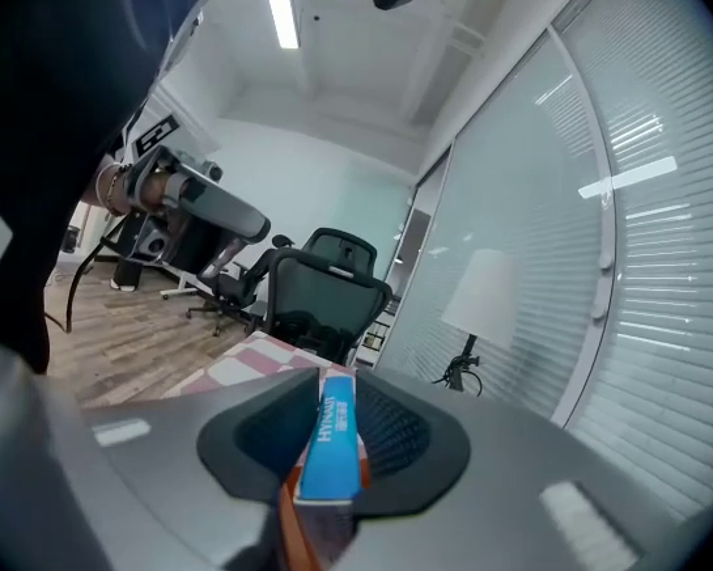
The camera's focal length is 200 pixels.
Find the distance between the spot at pixel (393, 308) and the camera. In meters, please.
Answer:
Around 2.58 meters.
Between the spot at pixel (445, 146) and the spot at pixel (293, 100), which is at greater depth?
Answer:
The spot at pixel (293, 100).
How far apart are the spot at pixel (445, 146) and the spot at pixel (314, 211) in real space, point to point in meters?
Answer:
Around 1.53 meters.
Which object lies further away from the lens, the spot at pixel (233, 181) or the spot at pixel (499, 180)?
Answer:
The spot at pixel (233, 181).
depth of the spot at pixel (314, 211)
In meters, please.
Answer:
Around 2.18 meters.
